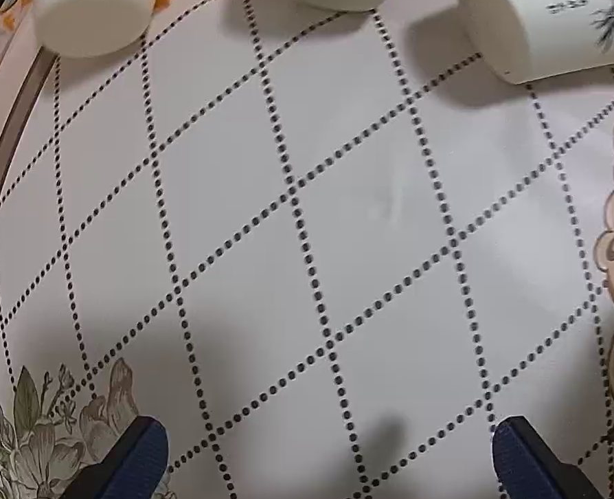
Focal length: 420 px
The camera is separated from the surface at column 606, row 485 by 22.5 centimeters.
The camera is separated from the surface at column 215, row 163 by 29.0 centimeters.
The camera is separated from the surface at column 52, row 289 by 29.8 centimeters.
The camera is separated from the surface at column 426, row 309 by 26.0 centimeters.
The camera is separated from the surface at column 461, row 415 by 24.9 centimeters.
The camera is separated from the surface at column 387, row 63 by 28.4 centimeters.
